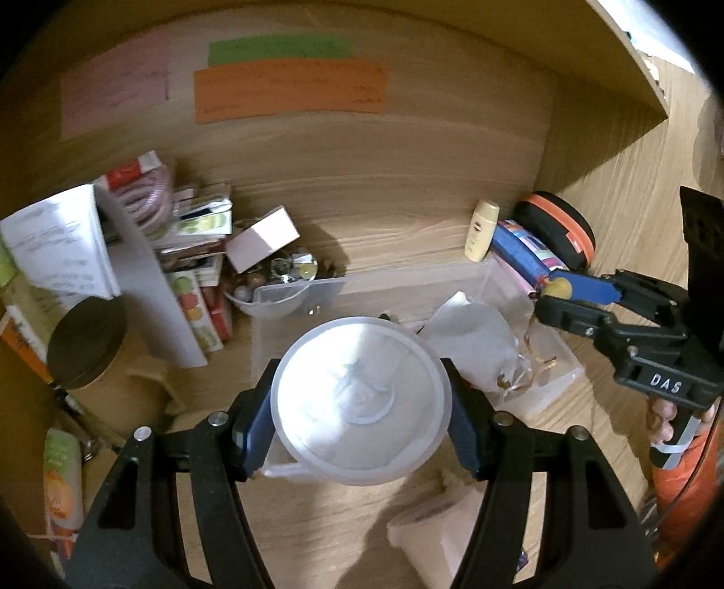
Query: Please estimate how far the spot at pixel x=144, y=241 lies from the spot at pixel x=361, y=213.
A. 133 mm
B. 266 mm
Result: B
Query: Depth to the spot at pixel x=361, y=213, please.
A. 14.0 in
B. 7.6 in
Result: A
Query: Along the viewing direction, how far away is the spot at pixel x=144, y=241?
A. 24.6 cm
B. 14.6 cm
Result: B
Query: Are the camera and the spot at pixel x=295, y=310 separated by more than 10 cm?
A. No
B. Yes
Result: B
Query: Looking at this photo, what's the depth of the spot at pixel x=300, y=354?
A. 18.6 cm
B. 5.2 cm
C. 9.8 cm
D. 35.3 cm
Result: C
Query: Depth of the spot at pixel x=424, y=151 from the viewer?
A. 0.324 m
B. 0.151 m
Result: A
